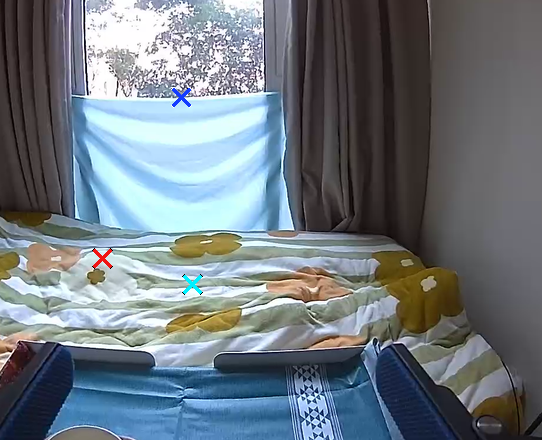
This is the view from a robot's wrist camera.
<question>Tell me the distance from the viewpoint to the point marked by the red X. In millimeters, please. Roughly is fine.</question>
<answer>1089 millimetres</answer>
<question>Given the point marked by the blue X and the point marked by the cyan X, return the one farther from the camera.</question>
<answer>The point marked by the blue X</answer>
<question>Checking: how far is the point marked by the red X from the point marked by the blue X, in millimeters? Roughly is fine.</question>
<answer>757 millimetres</answer>
